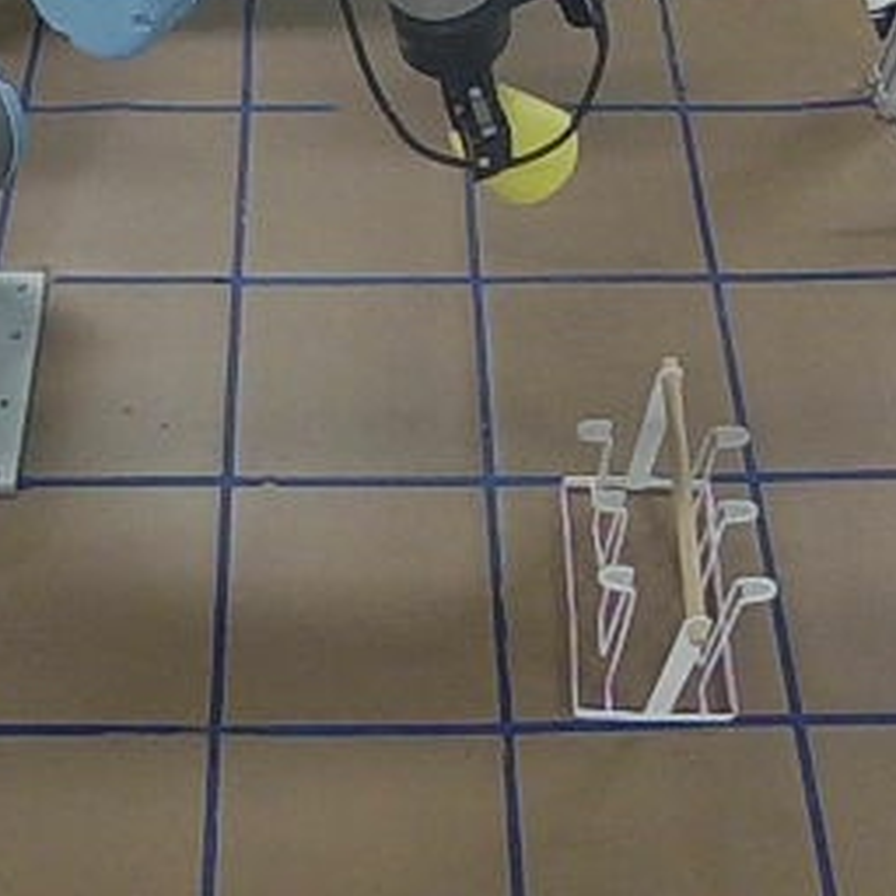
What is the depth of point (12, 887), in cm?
100.2
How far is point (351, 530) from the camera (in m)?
1.158
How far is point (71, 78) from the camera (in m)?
1.445
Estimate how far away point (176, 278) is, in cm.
130.0
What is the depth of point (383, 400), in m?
1.224
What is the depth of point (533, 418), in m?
1.215
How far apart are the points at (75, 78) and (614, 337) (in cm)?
67.5
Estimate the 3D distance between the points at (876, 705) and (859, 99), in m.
0.714
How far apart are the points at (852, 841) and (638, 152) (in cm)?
75.7
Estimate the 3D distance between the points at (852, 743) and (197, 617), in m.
0.553
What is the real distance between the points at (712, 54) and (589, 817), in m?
0.910
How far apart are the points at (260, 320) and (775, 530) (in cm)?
52.6
